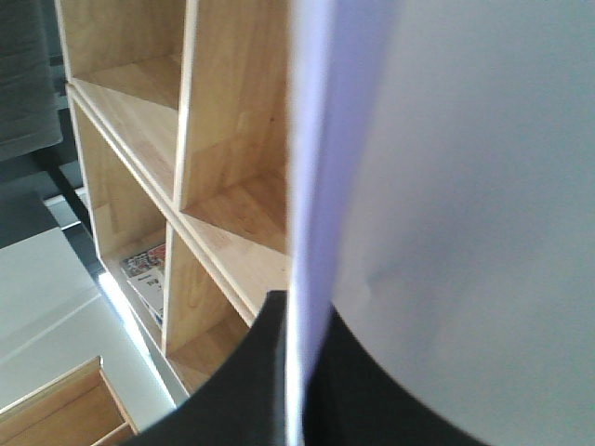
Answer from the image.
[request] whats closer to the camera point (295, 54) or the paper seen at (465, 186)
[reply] The paper seen at (465, 186) is the nearer one.
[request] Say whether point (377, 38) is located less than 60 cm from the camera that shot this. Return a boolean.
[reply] true
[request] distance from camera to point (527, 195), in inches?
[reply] Roughly 10.8 in from the viewpoint.
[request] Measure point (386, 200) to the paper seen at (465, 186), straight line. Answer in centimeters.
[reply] My estimate is 7.5 cm.
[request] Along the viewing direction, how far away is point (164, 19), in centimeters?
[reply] Looks like 90.2 cm.
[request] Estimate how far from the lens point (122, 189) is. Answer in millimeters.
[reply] About 1164 mm.
